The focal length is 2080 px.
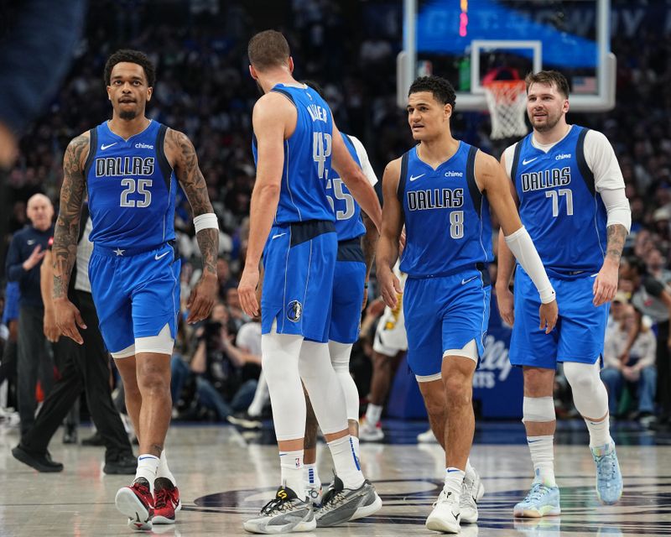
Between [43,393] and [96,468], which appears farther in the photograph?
[43,393]

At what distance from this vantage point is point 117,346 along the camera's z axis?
11.6 m

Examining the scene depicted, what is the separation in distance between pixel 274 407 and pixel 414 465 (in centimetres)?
635

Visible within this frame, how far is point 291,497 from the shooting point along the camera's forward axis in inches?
406

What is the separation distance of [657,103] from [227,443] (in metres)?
29.2

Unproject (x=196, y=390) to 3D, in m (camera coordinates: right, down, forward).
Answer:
(-1.74, 1.53, 26.19)

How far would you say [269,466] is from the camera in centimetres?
1672

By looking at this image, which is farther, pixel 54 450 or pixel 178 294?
pixel 54 450

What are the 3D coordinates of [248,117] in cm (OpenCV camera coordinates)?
(-194, -337, 4662)

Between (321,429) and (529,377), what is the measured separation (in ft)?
5.22

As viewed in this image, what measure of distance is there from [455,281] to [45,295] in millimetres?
7115

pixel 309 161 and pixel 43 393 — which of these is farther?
pixel 43 393

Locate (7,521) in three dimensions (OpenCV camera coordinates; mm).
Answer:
(-1767, 1361, 11219)

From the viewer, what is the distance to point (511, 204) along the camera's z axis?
36.9 ft

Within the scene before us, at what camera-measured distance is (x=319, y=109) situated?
438 inches

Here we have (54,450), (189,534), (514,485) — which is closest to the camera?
(189,534)

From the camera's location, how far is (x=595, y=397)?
39.3 feet

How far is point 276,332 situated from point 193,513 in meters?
1.76

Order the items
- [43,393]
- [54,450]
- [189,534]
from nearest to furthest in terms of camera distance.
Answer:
1. [189,534]
2. [54,450]
3. [43,393]

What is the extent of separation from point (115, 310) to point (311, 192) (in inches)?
54.8

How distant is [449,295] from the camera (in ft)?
36.9

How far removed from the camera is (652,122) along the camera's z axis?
151 feet

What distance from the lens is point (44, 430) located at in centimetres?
1614
